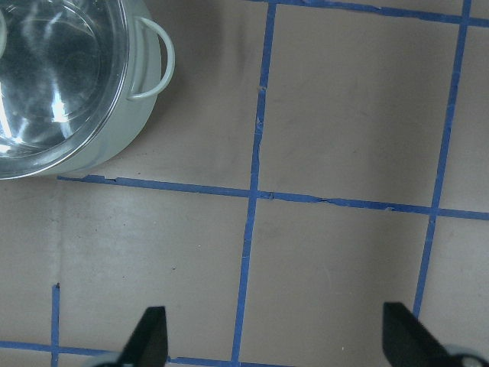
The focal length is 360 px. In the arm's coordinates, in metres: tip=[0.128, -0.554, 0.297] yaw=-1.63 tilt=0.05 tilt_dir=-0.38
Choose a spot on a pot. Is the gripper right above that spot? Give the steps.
Pot: pixel (82, 82)
Going straight down, the gripper lands at: (253, 213)
Error right in the picture ≈ -0.186 m
Error up in the picture ≈ 0.157 m
Picture right, in the arm's axes = (cos(yaw), sin(yaw)) = (cos(-1.63), sin(-1.63)) = (-0.059, -0.998)
Picture up, in the arm's axes = (-sin(yaw), cos(yaw)) = (0.998, -0.059)
Move = error right × picture right + error up × picture up = -0.186 × (-0.059, -0.998) + 0.157 × (0.998, -0.059) = (0.168, 0.176) m
New position = tip + move = (0.128, -0.554) + (0.168, 0.176) = (0.296, -0.378) m
Distance to move = √(0.168² + 0.176²) = 0.243 m
Lined up (within 0.02 m)? 0.243 ≥ 0.02, so no
